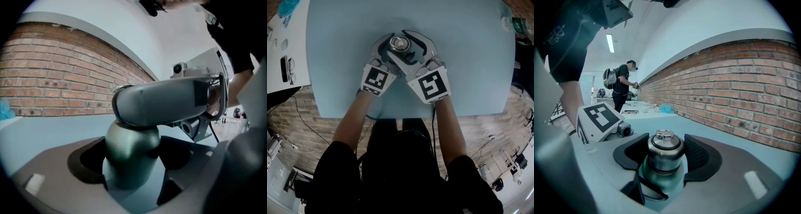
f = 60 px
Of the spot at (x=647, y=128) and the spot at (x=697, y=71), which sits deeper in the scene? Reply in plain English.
That would be the spot at (x=697, y=71).
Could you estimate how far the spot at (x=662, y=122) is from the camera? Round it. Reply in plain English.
I'd say 19 inches.
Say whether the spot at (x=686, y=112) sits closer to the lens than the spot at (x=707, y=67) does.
no
